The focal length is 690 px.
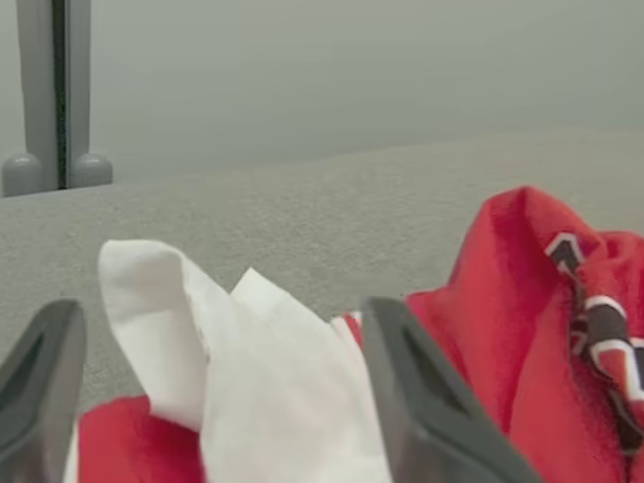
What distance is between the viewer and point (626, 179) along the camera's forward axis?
0.528 m

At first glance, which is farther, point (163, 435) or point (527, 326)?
point (527, 326)

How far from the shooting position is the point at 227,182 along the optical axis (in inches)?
16.71

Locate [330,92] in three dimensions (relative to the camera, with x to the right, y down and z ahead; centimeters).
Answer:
(0.7, -16.7, 79.5)

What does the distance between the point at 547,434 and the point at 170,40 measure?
582 mm

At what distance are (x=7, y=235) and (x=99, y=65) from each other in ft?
1.174

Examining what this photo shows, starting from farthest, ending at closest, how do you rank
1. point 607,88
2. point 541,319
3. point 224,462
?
point 607,88 → point 541,319 → point 224,462

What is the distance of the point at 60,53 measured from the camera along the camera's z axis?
2.098 feet

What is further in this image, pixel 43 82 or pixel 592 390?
pixel 43 82

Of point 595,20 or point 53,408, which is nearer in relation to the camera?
point 53,408

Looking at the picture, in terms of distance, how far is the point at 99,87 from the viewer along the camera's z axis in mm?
659

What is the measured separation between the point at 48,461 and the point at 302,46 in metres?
0.707

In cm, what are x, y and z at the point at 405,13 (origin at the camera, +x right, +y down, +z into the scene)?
(8.9, -25.0, 78.7)

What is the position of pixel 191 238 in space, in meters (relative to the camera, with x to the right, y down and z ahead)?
(-0.067, -0.001, 0.352)

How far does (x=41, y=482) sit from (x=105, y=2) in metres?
0.619

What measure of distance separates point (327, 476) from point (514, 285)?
8.9cm

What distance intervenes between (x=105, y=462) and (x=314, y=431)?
58 mm

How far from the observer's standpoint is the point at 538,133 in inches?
23.86

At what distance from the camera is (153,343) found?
0.574 ft

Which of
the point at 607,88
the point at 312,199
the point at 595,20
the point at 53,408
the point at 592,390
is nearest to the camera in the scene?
the point at 53,408

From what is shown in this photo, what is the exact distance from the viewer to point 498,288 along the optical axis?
0.742ft

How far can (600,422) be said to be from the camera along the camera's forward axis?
7.30 inches

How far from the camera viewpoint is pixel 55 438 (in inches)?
3.11
